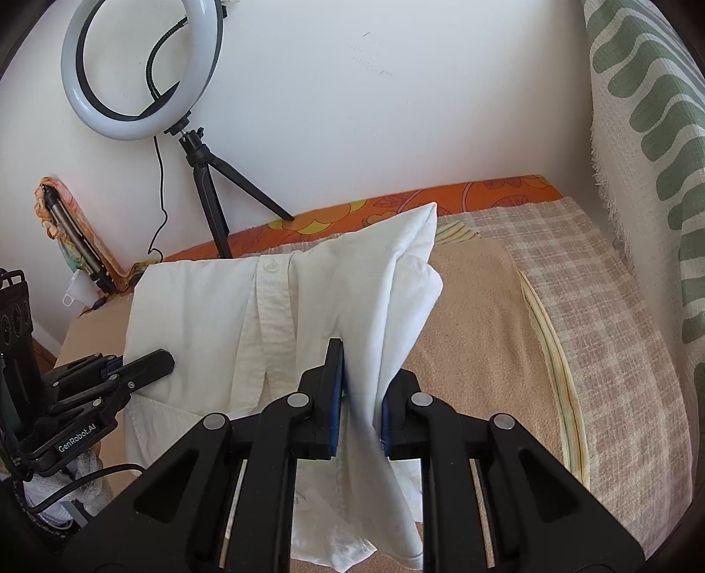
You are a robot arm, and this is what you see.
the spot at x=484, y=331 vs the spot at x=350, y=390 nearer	The spot at x=350, y=390
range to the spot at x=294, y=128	12 inches
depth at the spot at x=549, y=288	8 inches
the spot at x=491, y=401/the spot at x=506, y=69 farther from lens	The spot at x=506, y=69
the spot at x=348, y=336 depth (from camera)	4 inches
